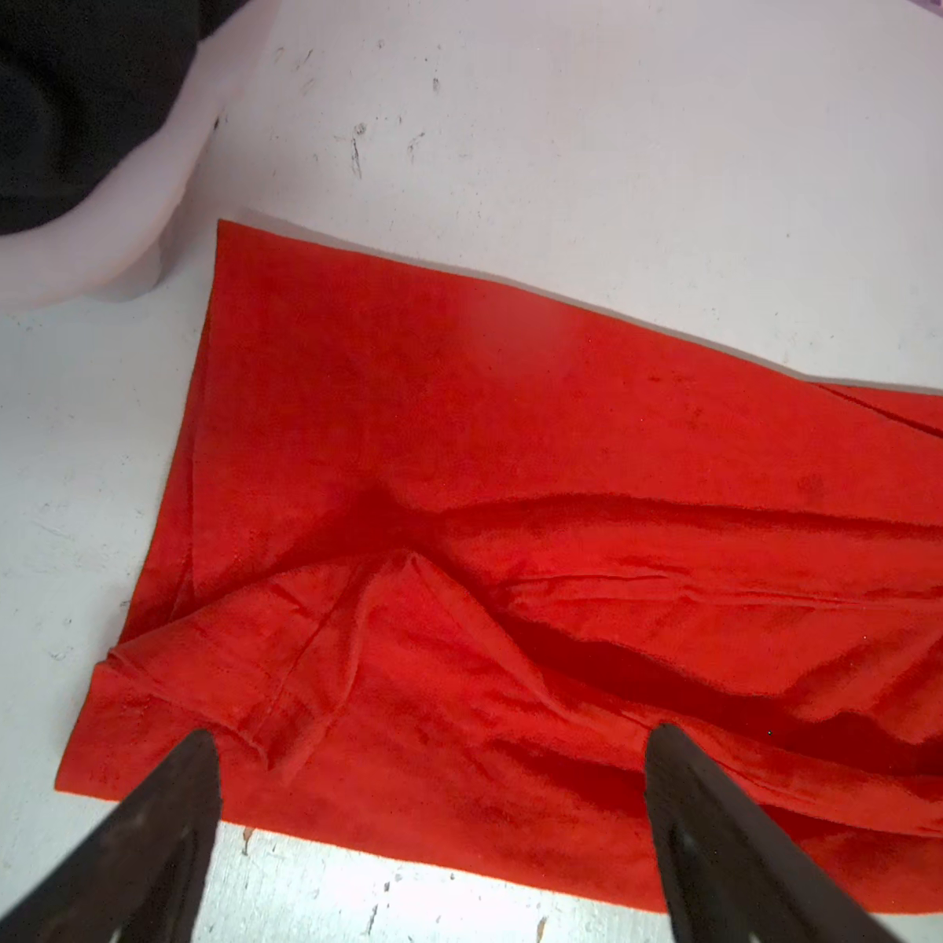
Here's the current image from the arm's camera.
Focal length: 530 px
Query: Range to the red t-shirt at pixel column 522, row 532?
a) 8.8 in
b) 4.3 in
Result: a)
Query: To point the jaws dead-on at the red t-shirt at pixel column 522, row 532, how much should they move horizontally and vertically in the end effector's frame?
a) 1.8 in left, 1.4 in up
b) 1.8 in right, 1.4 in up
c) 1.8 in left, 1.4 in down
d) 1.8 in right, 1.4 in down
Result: d)
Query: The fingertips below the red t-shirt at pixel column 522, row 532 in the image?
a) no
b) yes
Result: b)
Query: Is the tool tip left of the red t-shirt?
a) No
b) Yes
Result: b)
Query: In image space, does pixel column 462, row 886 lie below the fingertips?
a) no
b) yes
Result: b)
